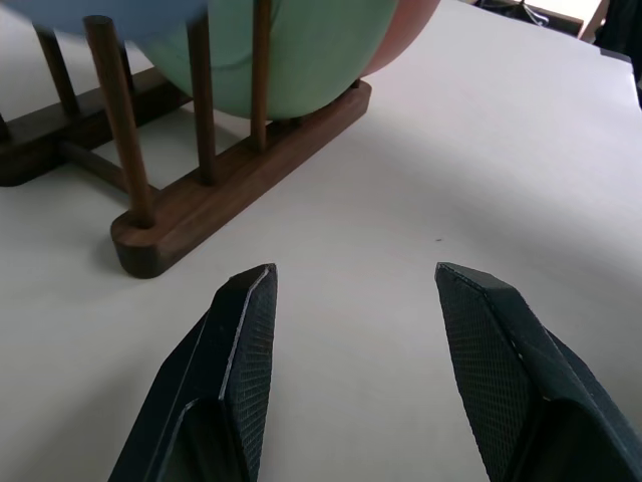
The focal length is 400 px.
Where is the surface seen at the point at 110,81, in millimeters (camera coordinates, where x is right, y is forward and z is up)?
(-72, 133, 55)

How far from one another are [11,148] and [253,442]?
21.1cm

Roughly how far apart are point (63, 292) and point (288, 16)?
15.3 centimetres

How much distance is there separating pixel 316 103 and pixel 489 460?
0.193m

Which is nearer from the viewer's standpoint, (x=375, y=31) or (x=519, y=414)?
(x=519, y=414)

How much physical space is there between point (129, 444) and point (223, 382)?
0.051 ft

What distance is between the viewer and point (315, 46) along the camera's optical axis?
0.183m

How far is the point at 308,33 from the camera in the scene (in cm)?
17.8

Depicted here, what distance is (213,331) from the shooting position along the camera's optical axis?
0.070m

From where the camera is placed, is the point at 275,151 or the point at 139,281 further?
the point at 275,151

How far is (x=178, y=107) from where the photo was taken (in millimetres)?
278

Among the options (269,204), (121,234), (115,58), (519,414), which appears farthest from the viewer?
(269,204)

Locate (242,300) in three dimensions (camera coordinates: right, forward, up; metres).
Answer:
(-0.015, 0.076, -0.011)

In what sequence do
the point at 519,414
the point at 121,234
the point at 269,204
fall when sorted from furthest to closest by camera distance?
the point at 269,204, the point at 121,234, the point at 519,414

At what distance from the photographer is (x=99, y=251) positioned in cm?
18.1

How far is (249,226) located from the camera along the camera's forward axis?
20.8 centimetres

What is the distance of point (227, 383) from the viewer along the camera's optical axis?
6.2cm

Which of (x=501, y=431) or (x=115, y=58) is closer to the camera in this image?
(x=501, y=431)

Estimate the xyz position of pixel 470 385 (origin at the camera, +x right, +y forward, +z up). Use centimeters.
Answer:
(3.2, 8.4, -3.0)

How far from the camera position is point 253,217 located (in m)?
0.214

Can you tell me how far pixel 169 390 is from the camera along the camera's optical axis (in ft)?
0.205

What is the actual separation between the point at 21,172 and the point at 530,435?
24.7cm

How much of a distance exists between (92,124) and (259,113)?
102 mm
